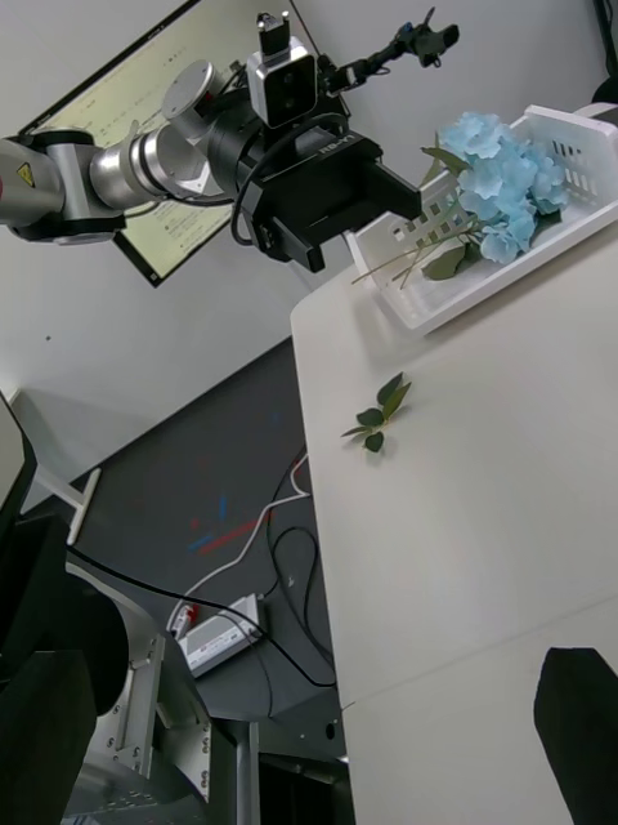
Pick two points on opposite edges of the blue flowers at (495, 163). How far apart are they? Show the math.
True span ≈ 20.5 cm
Edges: (468, 113), (535, 236)
Span in pixels = √((535 − 468)² + (236 − 113)²) = 140 px
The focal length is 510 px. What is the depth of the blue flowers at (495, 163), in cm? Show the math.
Distance from the camera = focal length × true span ÷ span in pixels = 510 × 20.5 ÷ 140 = 74.7 cm
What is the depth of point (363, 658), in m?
0.494
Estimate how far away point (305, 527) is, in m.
1.819
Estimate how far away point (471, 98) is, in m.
2.245
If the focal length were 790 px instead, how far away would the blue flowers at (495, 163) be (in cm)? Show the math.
Distance from the camera = focal length × true span ÷ span in pixels = 790 × 20.5 ÷ 140 = 115.7 cm
